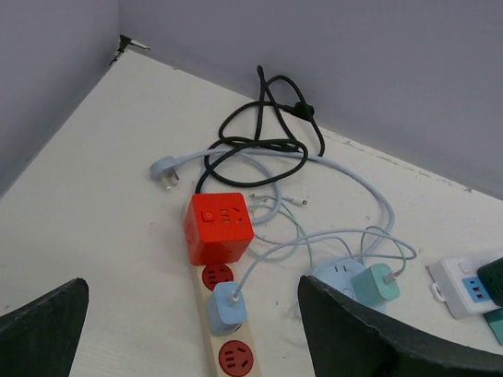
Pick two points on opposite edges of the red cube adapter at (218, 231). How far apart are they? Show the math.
Real size ~ 7.8 cm
Edge pixels: (215, 193), (222, 262)
Size in the image = sqrt((222 - 215)**2 + (262 - 193)**2) = 69 px
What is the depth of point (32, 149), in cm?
49.3
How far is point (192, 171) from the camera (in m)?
0.511
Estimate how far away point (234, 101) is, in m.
0.609
